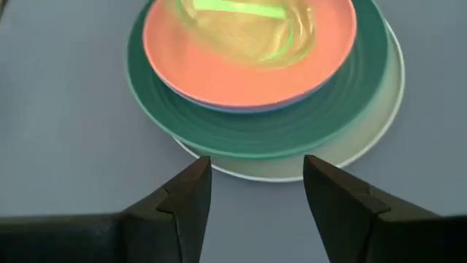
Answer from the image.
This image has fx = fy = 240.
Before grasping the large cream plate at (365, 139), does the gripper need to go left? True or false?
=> False.
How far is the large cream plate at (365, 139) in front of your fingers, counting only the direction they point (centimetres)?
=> Approx. 10.0 centimetres.
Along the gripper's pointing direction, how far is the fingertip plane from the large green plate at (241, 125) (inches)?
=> Approx. 4.4 inches.
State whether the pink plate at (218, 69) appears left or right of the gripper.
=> Left.
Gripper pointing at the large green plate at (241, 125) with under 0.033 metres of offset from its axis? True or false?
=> True.
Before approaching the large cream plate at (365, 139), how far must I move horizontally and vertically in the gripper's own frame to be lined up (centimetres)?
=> 10.8 centimetres to the right / 2.4 centimetres down.
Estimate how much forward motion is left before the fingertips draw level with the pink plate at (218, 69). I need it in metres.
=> Approx. 0.123 metres.
